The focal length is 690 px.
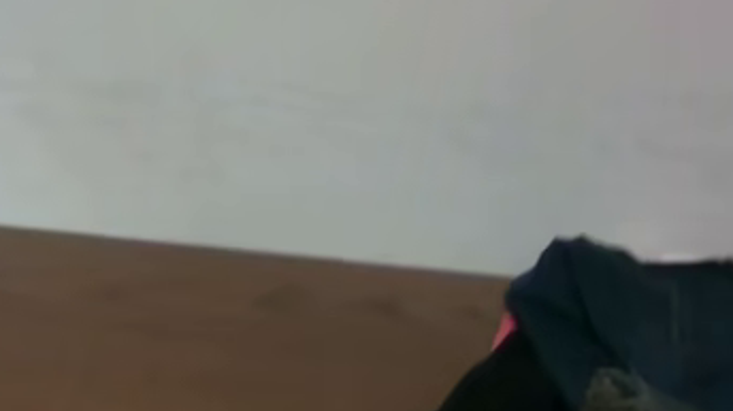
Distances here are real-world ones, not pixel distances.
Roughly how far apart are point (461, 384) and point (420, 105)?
0.802 feet

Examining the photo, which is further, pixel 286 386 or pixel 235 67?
pixel 235 67

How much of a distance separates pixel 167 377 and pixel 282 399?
77 mm

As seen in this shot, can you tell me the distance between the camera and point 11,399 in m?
0.400

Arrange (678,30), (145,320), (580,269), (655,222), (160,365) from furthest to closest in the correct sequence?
(655,222) > (678,30) > (580,269) > (145,320) > (160,365)

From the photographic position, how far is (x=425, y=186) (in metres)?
0.644

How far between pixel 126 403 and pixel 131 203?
0.798 feet

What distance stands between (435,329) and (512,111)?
0.657 feet

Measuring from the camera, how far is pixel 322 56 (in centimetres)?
58.6

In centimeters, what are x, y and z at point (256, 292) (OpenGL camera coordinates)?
(-9.3, -7.3, -57.7)

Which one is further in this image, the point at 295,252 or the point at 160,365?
the point at 295,252

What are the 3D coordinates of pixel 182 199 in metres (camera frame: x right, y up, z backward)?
(-0.170, 0.006, -0.619)

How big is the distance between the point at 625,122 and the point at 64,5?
19.31 inches

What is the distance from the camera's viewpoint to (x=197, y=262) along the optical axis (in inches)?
23.96

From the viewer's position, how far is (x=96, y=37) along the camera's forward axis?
1.815 ft

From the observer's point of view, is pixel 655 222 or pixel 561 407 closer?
pixel 561 407

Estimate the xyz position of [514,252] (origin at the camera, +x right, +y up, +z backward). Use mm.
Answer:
(132, -43, -680)

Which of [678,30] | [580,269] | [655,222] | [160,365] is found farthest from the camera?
[655,222]

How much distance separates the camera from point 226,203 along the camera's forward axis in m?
0.626

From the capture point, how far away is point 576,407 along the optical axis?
45.8cm

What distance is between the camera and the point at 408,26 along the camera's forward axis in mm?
587

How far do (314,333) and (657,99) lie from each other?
356 millimetres

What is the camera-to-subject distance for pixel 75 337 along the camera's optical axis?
47.2 centimetres
